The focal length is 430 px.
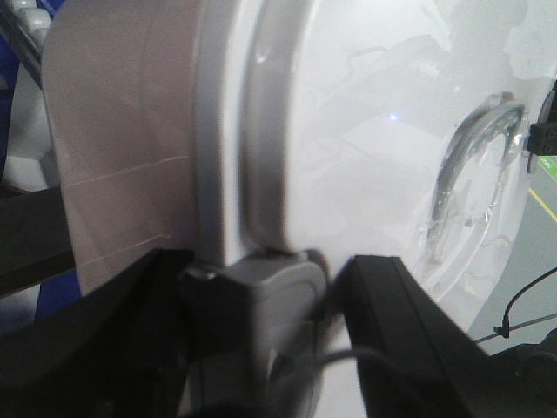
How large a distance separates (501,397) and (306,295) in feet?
0.152

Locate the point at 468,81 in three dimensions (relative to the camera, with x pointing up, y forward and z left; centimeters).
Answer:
(3.8, 15.2, -7.0)

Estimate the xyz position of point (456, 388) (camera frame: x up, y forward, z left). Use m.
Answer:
(-0.029, 0.064, -0.028)

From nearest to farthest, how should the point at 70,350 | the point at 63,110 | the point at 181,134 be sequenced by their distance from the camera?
the point at 70,350, the point at 181,134, the point at 63,110

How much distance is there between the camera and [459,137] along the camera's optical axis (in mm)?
161

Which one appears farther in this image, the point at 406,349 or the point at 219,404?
the point at 219,404

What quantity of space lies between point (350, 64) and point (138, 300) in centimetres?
6.7

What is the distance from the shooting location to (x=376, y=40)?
10.0 centimetres

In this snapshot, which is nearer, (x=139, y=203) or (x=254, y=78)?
(x=254, y=78)

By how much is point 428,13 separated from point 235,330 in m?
0.093

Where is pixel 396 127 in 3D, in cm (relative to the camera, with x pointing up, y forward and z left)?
(1.8, 12.3, -3.6)

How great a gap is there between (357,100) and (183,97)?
0.042 metres

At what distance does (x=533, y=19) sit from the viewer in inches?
6.91

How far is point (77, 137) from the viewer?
11.2 cm

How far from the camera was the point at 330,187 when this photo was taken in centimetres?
10.5

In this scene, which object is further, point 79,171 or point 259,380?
point 79,171

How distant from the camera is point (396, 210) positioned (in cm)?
14.1

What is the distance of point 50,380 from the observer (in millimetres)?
60

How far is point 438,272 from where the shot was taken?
0.685ft

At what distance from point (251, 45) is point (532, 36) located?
6.08 inches

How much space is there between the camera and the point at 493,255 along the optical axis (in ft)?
0.938

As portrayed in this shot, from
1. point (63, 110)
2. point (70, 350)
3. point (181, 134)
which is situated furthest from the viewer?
point (63, 110)

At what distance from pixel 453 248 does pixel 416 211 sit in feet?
0.231
